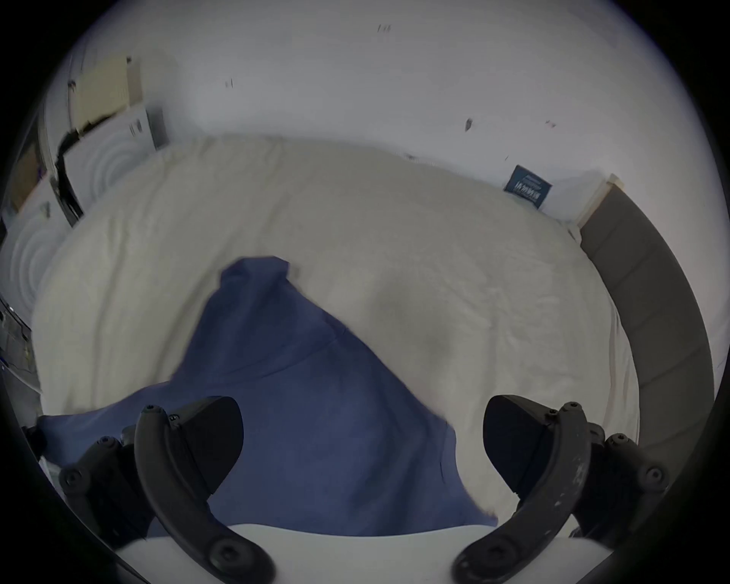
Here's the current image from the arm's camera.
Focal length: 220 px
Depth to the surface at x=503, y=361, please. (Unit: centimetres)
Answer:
24.8
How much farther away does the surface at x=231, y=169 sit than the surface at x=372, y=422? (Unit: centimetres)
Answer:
25.6
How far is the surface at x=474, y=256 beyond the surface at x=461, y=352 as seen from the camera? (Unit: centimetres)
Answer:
10.8
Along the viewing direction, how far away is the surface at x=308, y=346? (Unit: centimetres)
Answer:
22.9
